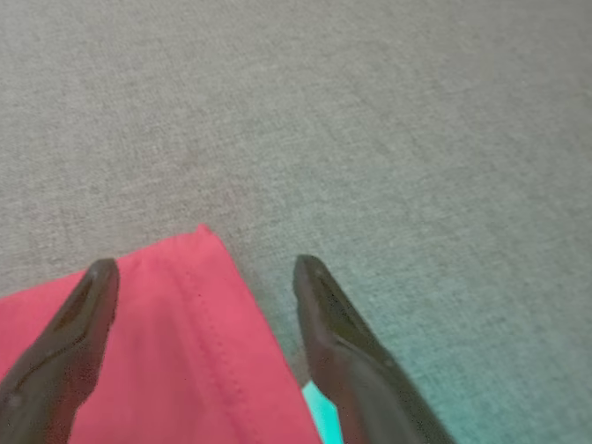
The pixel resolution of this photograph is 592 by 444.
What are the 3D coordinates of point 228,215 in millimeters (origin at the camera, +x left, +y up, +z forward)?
(21, 2, 132)

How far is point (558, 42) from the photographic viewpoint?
21.1 cm

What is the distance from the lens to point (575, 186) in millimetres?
162

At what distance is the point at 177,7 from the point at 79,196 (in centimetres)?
11.1

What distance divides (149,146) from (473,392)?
0.388 ft

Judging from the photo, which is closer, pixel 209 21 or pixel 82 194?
pixel 82 194

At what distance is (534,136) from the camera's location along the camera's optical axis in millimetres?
172

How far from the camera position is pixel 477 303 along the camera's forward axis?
13.2 cm

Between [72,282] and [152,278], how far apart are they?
0.02 metres

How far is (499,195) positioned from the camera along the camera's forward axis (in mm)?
154

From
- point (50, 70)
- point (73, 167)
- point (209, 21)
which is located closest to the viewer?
point (73, 167)

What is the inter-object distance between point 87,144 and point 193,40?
0.07m

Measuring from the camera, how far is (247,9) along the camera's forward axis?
196 mm

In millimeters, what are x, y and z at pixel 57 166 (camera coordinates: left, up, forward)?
(78, 19, 131)

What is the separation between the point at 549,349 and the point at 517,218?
0.134ft

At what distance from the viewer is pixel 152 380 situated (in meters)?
0.10

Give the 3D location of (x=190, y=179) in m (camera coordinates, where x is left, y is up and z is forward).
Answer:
(0.034, 0.014, 0.137)

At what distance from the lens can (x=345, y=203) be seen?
142 mm

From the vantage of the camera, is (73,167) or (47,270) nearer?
(47,270)

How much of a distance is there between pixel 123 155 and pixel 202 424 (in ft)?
0.29

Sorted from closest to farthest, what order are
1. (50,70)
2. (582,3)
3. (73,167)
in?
(73,167) → (50,70) → (582,3)

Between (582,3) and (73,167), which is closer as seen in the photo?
(73,167)

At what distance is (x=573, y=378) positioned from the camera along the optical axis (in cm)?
12.6
